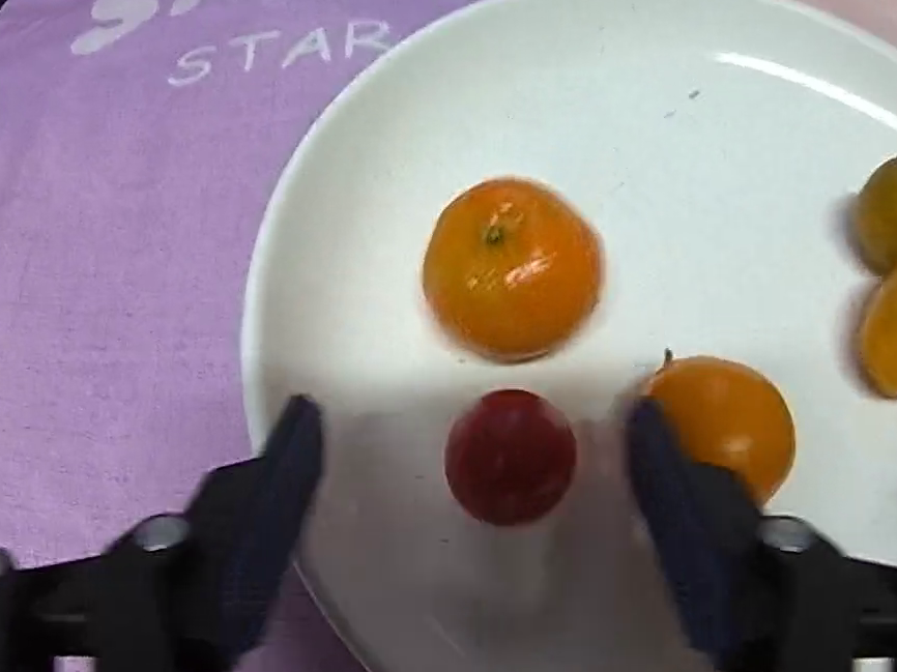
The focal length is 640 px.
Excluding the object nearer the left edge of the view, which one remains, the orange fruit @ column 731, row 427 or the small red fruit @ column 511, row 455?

the orange fruit

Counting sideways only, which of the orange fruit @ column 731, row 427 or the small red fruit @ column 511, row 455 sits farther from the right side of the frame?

the small red fruit

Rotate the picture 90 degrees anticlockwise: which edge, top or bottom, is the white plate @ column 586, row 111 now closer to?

top

